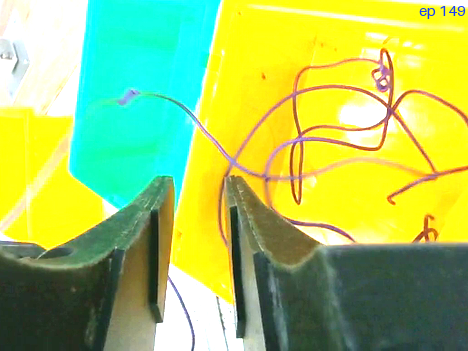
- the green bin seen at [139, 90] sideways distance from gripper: Left by 0.050 m.
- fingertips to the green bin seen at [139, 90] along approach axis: 0.125 m.
